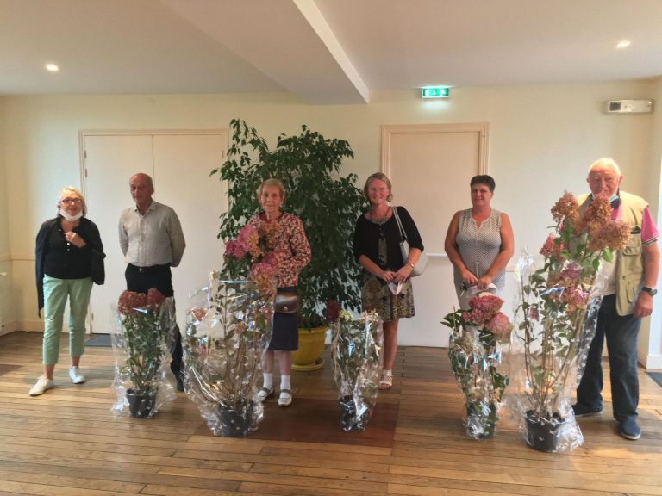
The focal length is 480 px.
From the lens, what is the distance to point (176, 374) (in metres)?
3.38

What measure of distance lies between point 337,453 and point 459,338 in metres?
0.87

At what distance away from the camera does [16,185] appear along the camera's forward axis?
461 centimetres

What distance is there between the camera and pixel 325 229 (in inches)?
141

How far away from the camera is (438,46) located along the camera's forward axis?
2.95 metres

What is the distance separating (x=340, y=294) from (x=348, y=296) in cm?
9

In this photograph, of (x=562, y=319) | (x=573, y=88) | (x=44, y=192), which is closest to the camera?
(x=562, y=319)

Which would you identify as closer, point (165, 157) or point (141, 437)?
point (141, 437)

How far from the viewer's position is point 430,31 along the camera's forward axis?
270 centimetres

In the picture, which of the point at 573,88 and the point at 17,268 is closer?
the point at 573,88

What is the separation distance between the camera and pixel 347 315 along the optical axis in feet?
8.63

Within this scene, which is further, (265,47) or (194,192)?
(194,192)

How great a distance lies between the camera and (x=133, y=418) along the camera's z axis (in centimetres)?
288

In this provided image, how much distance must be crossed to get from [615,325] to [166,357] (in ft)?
8.37

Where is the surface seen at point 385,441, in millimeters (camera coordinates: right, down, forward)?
(298, 1053, 2615)

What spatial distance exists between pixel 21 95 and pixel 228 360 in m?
3.64

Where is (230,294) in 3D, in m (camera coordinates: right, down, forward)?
(-0.52, 0.24, 2.50)

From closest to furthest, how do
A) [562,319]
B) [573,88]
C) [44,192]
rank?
1. [562,319]
2. [573,88]
3. [44,192]

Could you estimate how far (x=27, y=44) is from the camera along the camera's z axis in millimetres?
2992

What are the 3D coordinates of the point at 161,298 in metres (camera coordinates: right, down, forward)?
(-1.01, 0.30, 2.88)

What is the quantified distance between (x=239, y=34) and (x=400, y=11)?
810 mm

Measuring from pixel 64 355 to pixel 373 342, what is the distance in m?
2.96

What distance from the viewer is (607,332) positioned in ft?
8.83
